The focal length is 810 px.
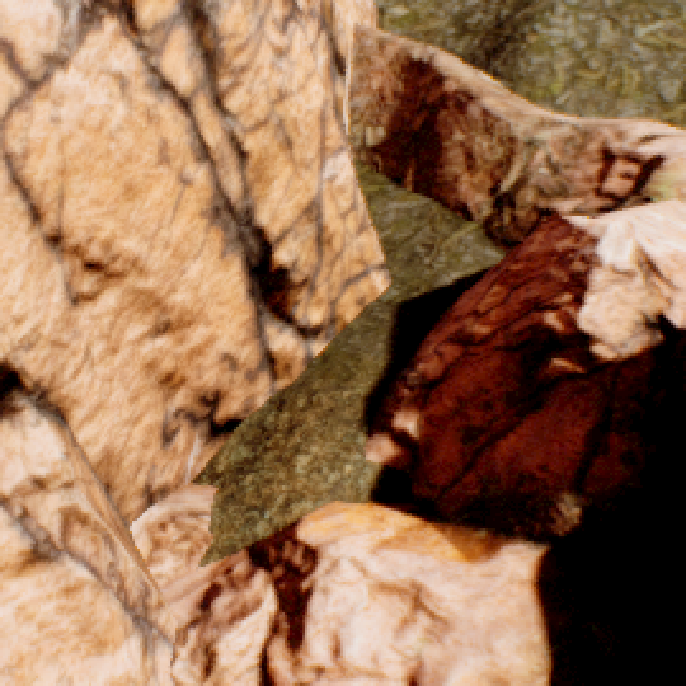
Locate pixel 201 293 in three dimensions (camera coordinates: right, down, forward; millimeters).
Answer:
(-3000, -1056, 16662)

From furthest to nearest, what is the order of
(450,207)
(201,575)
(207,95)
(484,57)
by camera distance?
(484,57) > (450,207) > (201,575) > (207,95)

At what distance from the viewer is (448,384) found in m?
18.6

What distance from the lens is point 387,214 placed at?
25.1m

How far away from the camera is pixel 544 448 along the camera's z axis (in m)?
16.5

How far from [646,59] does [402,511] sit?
17379 millimetres

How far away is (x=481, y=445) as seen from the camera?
57.3 feet

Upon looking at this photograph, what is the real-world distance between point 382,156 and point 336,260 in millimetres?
7191

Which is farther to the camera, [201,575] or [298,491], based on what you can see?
[298,491]

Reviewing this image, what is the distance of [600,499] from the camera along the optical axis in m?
15.7

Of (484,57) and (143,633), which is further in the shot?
(484,57)

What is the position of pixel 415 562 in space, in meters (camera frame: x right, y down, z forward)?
(1.17, 3.98, 15.67)

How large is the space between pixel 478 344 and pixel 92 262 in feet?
29.3

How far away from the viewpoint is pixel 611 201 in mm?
22204

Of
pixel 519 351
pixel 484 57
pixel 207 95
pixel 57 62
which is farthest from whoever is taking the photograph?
pixel 484 57

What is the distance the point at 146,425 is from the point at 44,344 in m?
3.92

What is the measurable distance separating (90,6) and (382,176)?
14.6 metres

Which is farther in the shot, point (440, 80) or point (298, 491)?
point (440, 80)

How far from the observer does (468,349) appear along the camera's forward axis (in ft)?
62.1

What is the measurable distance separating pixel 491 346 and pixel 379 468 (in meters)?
3.57

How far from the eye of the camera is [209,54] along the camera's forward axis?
48.6 ft

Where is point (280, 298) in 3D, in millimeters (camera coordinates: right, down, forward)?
(-1574, -1082, 19215)

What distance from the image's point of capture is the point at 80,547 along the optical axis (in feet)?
43.4
